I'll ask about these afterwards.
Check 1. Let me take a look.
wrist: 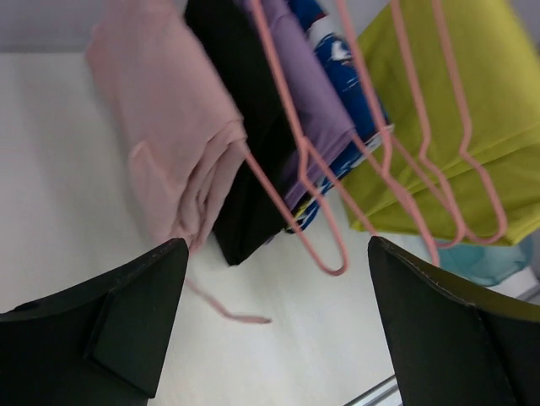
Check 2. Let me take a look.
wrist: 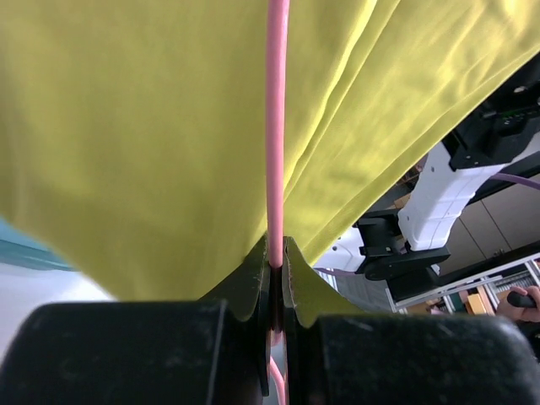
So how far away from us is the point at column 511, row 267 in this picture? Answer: 124.1 inches.
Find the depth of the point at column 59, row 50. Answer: 5.9 inches.
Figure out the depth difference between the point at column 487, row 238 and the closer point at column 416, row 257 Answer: 137.3 inches.
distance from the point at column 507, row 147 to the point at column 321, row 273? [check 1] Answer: 14.3 inches.
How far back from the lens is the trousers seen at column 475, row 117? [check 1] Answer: 12.7 inches.
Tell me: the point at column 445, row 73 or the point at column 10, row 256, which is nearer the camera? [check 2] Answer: The point at column 445, row 73.
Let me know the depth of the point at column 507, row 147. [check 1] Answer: 12.1 inches.
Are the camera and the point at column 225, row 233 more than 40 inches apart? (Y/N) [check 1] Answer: N.
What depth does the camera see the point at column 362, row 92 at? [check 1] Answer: 14.0 inches.
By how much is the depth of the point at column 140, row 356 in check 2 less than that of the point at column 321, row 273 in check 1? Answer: 22.1 inches.
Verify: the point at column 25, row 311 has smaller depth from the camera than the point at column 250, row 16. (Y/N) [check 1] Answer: Y.
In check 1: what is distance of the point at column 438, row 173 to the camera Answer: 13.6 inches.
